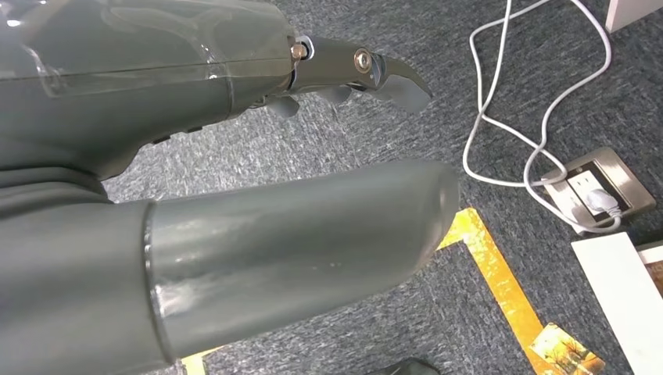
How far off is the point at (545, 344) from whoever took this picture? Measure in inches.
18.7 inches
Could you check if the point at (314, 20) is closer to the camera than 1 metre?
yes
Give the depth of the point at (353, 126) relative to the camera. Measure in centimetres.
63.9 centimetres
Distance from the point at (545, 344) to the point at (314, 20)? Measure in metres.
0.717 metres
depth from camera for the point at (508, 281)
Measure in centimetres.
50.6 centimetres
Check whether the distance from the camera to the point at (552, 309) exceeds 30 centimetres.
yes
